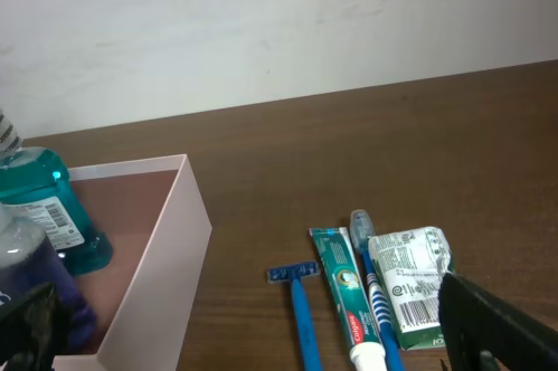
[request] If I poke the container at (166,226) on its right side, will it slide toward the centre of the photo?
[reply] no
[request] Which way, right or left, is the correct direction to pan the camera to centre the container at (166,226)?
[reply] left
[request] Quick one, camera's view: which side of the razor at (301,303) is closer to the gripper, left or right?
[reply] left
